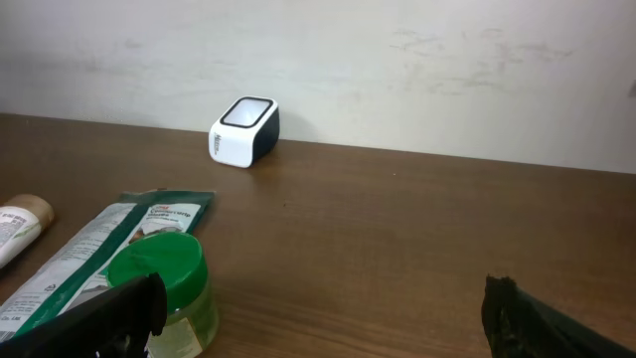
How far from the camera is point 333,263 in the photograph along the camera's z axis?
1.152 feet

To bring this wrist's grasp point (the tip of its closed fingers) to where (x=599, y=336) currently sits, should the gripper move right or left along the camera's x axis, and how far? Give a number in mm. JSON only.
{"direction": "right", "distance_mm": 56}

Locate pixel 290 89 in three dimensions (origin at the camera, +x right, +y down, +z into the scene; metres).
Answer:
(-0.047, -0.167, 0.612)

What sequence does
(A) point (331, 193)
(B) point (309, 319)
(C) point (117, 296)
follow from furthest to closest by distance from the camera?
(A) point (331, 193) → (B) point (309, 319) → (C) point (117, 296)

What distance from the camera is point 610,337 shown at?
273 millimetres

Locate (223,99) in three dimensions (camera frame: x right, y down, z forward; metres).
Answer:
(-0.187, -0.158, 0.654)

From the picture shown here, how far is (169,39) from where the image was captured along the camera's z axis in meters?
0.624

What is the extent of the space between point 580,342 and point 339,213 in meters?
0.374

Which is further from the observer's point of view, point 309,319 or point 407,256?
point 407,256

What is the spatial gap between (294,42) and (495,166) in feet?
1.358

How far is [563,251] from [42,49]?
1.018 m

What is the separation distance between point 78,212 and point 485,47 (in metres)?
0.645

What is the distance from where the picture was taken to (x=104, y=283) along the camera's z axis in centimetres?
29.6

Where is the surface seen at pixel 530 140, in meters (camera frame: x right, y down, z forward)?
(0.372, -0.064, 0.553)

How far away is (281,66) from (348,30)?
0.447ft

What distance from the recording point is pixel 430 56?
1.739 ft

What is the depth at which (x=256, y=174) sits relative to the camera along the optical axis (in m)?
0.528

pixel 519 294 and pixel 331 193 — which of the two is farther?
pixel 331 193

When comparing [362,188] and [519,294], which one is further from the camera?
[362,188]

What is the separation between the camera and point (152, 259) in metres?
0.235

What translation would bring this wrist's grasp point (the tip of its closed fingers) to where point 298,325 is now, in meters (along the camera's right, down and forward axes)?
(-0.014, 0.095, 0.187)

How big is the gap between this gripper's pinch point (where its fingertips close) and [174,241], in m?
0.194

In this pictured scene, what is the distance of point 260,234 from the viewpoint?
1.295ft

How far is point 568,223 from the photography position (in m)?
0.418

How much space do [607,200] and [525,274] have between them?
25.4 cm

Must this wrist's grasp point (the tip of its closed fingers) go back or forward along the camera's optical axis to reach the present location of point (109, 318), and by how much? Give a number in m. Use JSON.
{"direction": "back", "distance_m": 0.020}

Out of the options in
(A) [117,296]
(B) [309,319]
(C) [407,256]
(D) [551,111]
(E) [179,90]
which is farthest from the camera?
(E) [179,90]
